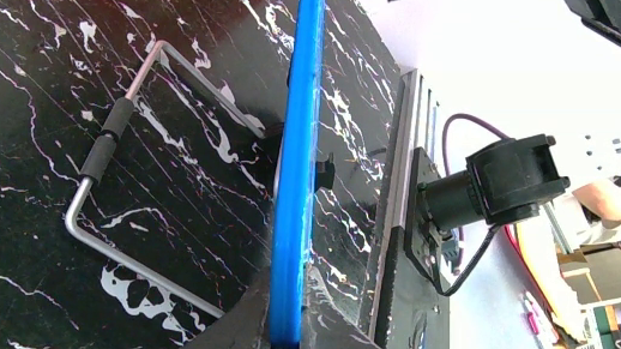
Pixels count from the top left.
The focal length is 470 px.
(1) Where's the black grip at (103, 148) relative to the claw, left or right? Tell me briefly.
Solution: Measured against the claw, the black grip at (103, 148) lies left.
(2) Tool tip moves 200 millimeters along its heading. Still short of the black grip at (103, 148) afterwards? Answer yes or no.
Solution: No
